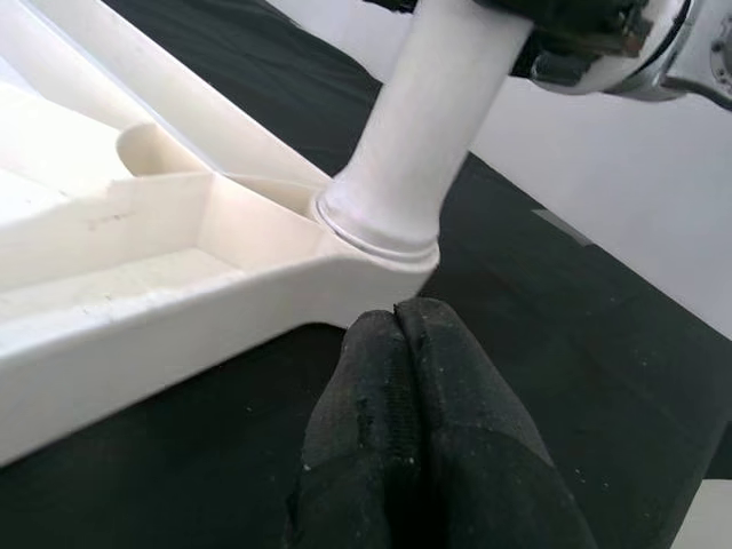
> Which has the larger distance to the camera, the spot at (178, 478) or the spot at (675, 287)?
spot at (675, 287)
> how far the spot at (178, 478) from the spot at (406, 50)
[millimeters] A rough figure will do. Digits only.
175
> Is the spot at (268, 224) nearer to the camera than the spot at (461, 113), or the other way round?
spot at (461, 113)
